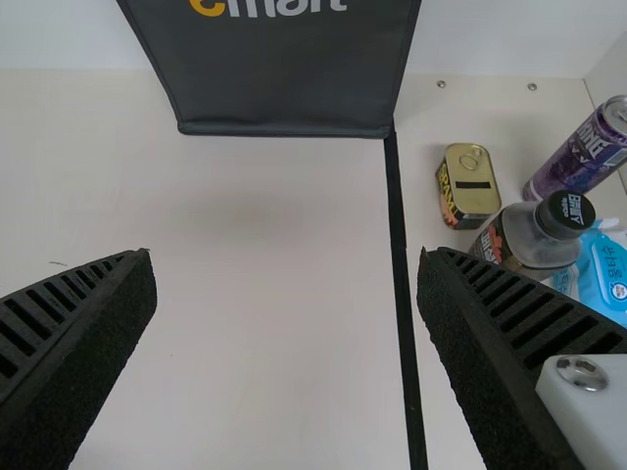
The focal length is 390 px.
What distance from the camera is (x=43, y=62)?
1.912 ft

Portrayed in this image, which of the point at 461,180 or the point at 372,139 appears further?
the point at 372,139

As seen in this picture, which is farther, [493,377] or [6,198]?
[6,198]

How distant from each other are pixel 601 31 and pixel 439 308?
2.117 feet

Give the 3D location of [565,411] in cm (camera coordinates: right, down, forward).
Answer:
(3.7, 2.6, 5.6)

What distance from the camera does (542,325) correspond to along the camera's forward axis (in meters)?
0.077

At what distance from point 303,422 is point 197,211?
280 millimetres

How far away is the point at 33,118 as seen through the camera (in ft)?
1.813

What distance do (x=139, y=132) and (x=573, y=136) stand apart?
1.802ft

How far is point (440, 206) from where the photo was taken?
0.497 m

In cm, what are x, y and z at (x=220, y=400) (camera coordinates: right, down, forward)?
(-9.7, 17.4, 40.0)

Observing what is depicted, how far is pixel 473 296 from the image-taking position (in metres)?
0.088

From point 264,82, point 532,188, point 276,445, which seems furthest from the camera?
point 532,188

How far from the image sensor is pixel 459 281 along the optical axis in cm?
9.3

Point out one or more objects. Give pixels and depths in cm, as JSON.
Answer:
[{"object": "dark-capped bottle", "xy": [534, 236], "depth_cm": 34.4}, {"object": "blue packet", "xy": [605, 274], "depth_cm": 37.4}, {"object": "purple can", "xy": [583, 152], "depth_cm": 40.8}]

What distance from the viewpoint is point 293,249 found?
1.548 ft

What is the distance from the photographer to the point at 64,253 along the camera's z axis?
0.467 meters

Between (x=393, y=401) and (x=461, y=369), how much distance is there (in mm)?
354
